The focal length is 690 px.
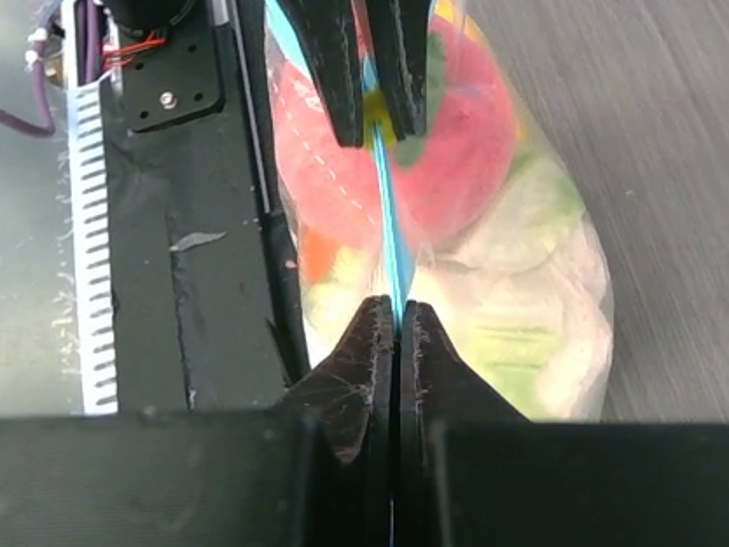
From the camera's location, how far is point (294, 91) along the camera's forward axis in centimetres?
17.8

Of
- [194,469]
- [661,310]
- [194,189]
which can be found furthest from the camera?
[194,189]

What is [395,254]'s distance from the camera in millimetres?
149

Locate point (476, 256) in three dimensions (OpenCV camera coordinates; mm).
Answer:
(35, -6, 211)

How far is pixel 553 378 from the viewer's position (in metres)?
0.214

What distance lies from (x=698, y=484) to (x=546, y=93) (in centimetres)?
39.7

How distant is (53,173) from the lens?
1.575 feet

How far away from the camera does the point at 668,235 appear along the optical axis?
0.359 metres

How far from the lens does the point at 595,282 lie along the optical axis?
223mm

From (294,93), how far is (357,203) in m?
0.034

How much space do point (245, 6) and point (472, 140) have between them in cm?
34.6

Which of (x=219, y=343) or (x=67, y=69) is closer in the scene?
(x=219, y=343)

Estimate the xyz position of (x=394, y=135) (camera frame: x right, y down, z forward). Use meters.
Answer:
(0.007, -0.033, 0.160)

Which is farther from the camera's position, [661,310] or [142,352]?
[142,352]

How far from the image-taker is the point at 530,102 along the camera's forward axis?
402 mm

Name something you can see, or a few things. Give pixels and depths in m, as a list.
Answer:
- red fruit (464, 124): 0.193 m

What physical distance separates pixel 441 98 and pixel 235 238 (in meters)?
0.263

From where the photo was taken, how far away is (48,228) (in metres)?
0.468
